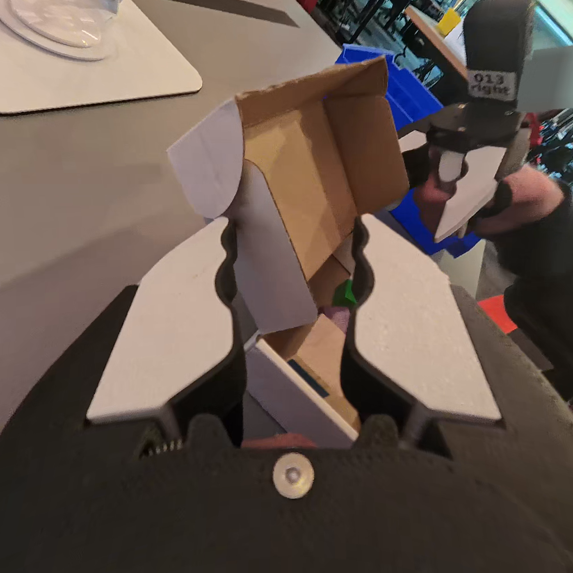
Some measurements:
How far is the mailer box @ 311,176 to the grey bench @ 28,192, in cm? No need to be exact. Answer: 17 cm
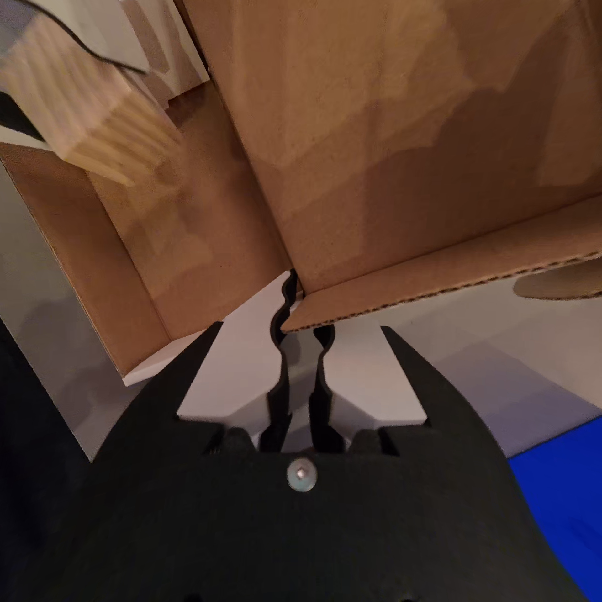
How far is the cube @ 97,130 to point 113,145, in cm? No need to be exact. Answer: 1 cm
